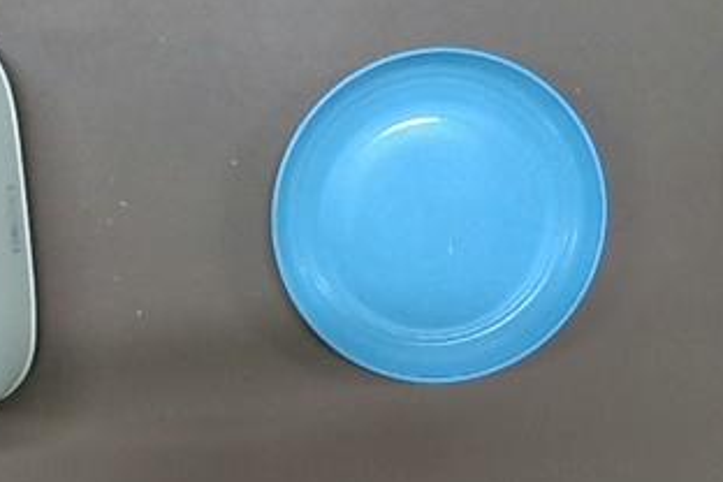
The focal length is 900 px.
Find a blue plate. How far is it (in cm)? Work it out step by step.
Position in the image: (441, 212)
Opposite edges: (272, 216), (608, 216)
Size in the image = 608 - 272 = 336 px
Real size ~ 20.0 cm
Depth = focal length * real size / size in the image = 900 * 20.0 / 336 = 53.6 cm
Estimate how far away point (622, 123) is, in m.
0.55
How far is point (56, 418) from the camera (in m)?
0.57
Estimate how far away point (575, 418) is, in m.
0.57
